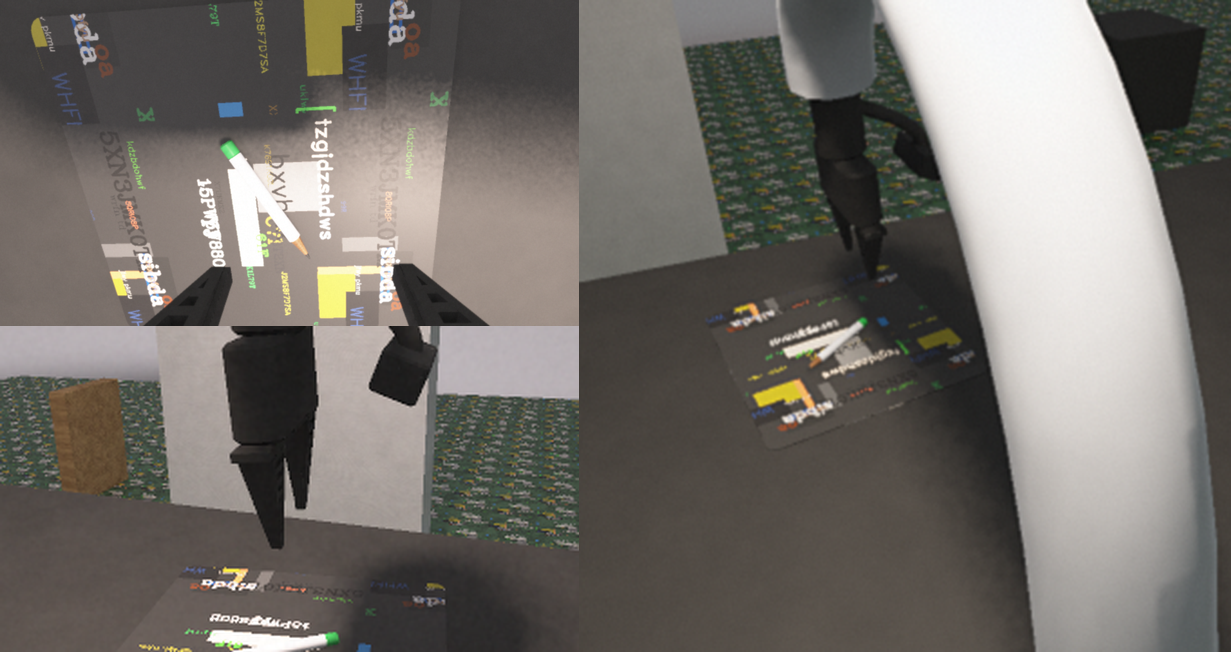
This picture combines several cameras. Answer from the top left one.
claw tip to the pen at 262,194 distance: 12.2 cm
